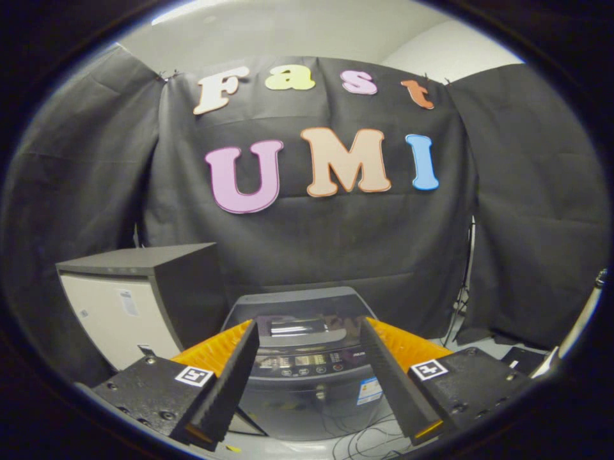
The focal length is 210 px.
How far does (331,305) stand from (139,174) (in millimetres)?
914

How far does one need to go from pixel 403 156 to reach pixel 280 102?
0.574m

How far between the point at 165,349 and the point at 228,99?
998mm

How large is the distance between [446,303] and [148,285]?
1.215 m

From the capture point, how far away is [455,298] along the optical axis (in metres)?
0.877

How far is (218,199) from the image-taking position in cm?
72.5

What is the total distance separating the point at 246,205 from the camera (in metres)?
0.732

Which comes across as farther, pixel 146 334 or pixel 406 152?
pixel 406 152

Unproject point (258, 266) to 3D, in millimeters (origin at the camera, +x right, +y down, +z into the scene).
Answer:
(-178, 151, 747)

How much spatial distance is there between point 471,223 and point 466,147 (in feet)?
1.599

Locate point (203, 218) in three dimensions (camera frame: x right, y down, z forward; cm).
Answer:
(-39.6, -5.5, 73.1)

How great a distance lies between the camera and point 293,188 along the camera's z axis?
0.737 m

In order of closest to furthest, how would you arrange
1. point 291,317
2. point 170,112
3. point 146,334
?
point 146,334 < point 291,317 < point 170,112

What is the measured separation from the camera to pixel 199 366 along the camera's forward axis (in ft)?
0.228

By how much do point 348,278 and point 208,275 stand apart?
520mm

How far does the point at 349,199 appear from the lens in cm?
75.7

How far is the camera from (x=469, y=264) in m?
0.911

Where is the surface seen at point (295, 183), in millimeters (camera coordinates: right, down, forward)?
(-40, -191, 736)

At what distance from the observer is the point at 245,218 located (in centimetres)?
73.7

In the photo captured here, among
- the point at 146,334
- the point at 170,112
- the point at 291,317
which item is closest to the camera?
the point at 146,334

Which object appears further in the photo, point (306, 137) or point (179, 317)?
point (306, 137)

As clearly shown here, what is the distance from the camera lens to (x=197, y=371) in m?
0.059

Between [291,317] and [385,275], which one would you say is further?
[385,275]
